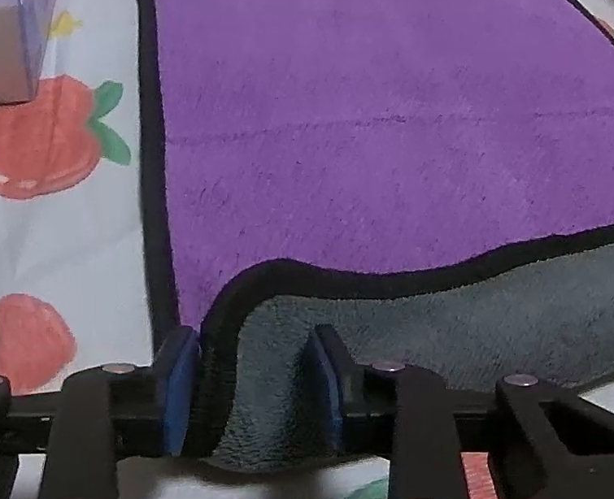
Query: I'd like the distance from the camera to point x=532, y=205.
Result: 9.1 in.
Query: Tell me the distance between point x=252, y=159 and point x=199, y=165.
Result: 0.8 in.
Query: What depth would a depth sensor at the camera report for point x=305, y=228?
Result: 8.3 in.
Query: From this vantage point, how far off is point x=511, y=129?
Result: 10.3 in.
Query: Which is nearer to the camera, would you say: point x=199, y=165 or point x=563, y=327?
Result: Point x=563, y=327.
